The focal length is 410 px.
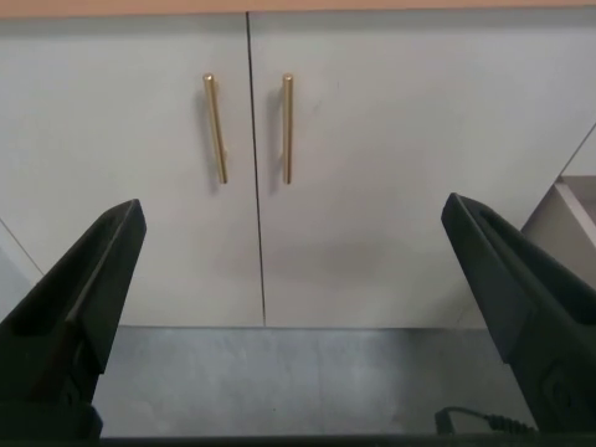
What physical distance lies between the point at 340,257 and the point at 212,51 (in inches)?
14.57

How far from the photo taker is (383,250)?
0.627 metres

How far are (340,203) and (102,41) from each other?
32.9 cm

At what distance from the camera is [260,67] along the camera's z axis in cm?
38.5

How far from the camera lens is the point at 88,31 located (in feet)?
1.139

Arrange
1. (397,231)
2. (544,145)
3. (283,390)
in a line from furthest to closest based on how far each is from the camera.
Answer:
(283,390) → (397,231) → (544,145)

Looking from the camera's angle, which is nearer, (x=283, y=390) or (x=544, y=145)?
(x=544, y=145)

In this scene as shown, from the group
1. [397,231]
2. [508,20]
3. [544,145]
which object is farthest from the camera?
[397,231]

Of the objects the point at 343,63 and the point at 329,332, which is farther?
the point at 329,332

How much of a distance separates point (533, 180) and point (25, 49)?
1.928ft

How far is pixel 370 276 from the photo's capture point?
0.682 meters

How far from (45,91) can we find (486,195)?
0.534 m

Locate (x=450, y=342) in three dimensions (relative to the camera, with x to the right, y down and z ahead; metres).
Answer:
(0.347, 0.273, 0.951)

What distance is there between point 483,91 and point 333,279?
0.372 m

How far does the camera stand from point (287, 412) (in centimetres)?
82.2

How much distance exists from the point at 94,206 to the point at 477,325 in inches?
29.52

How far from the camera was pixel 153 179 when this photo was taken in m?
0.486

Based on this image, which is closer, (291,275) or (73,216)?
(73,216)

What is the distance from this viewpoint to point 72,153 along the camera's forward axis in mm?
450

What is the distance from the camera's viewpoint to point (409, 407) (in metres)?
0.849

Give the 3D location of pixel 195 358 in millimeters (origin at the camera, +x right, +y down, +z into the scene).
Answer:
(-228, 298, 873)

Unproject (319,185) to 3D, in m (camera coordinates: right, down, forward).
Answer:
(0.026, -0.048, 0.512)

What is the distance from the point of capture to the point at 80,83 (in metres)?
0.385
